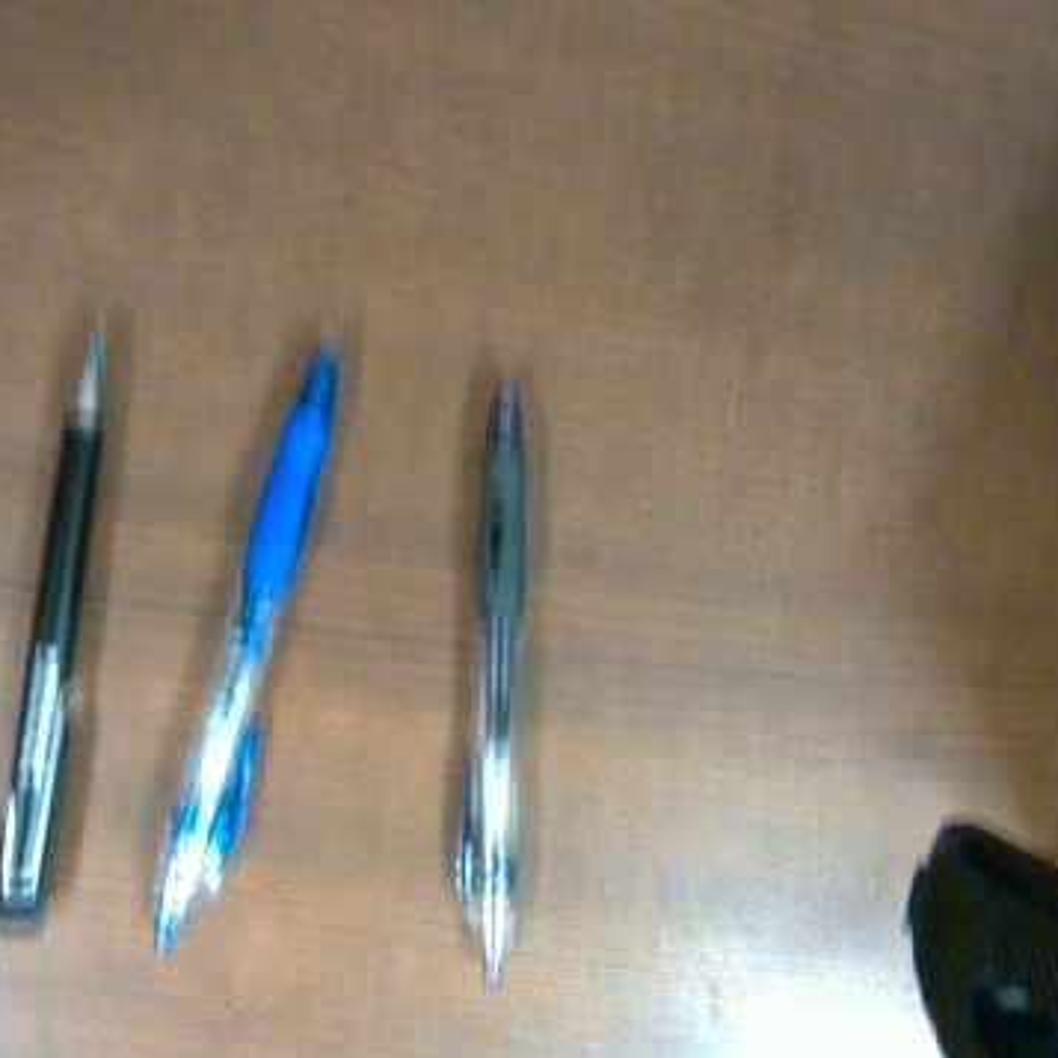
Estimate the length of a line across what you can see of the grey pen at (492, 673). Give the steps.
Real size ≈ 14.2 cm
Edge pixels: (483, 964), (502, 386)
Size in pixels = √((502 - 483)² + (964 - 386)²) = 578 px
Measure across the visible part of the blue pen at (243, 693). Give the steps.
Real size ≈ 14.4 cm
Edge pixels: (172, 946), (337, 364)
Size in pixels = √((337 - 172)² + (946 - 364)²) = 605 px
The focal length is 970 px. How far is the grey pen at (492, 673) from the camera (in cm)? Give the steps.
Depth = focal length · real size / size in pixels = 970 · 14.2 / 578 = 23.8 cm
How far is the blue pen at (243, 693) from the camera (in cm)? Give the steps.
Depth = focal length · real size / size in pixels = 970 · 14.4 / 605 = 23.1 cm
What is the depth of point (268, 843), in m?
0.23
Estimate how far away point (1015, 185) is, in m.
0.24
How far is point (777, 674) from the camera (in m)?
0.24
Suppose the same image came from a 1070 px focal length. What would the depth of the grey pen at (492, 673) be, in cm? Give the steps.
Depth = focal length · real size / size in pixels = 1070 · 14.2 / 578 = 26.3 cm
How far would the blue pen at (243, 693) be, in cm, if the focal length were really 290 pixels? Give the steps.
Depth = focal length · real size / size in pixels = 290 · 14.4 / 605 = 6.9 cm
